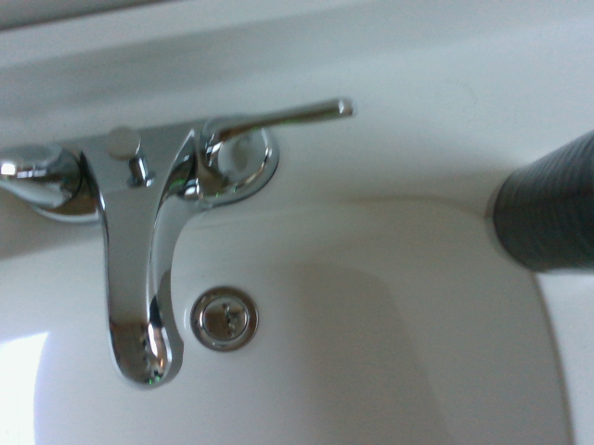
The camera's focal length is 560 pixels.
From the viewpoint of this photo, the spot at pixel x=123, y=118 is 32 cm away.
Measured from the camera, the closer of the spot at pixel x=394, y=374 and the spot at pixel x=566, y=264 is the spot at pixel x=566, y=264.
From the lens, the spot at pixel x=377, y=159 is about 32 cm away.
